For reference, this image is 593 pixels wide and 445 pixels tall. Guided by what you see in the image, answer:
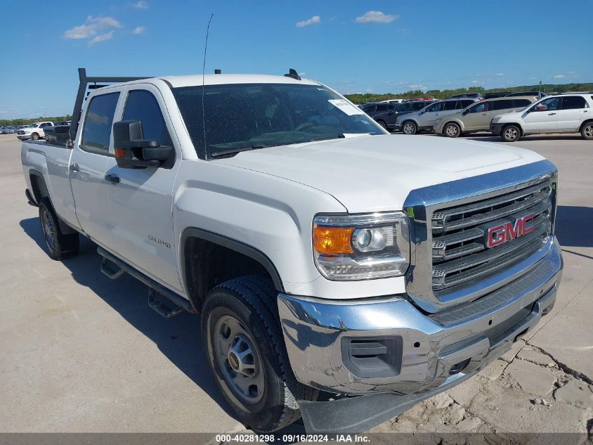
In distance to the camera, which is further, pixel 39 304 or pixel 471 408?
pixel 39 304

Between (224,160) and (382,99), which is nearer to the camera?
(224,160)

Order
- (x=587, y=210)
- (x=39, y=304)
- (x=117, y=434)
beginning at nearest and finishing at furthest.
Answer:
(x=117, y=434) → (x=39, y=304) → (x=587, y=210)

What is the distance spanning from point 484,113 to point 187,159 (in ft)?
66.1

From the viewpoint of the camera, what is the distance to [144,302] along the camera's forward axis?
5.00m

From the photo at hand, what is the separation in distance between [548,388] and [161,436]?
2.45 meters

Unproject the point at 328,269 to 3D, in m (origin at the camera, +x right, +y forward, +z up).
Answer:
(0.15, 2.29, -0.22)

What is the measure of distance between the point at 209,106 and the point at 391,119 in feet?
79.9

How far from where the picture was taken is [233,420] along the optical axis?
10.1ft

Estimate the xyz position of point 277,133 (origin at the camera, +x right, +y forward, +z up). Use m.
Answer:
(-0.14, 3.63, 0.65)

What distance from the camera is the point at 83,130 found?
4.97m

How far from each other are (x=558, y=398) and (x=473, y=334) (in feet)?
3.84

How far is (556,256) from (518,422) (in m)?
1.03

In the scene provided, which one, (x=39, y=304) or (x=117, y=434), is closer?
(x=117, y=434)

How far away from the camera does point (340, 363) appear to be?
224cm

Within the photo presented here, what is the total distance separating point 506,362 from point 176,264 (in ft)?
7.89

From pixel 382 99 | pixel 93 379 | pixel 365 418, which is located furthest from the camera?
pixel 382 99

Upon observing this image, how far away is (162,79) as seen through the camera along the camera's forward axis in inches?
149

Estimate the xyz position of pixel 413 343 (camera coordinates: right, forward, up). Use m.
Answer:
(0.52, 2.21, -0.54)

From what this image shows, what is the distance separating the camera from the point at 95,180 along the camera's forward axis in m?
4.32

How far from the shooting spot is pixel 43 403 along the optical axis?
11.0ft

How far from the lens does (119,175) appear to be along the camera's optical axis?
3864mm

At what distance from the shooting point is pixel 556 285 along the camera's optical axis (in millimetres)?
3068
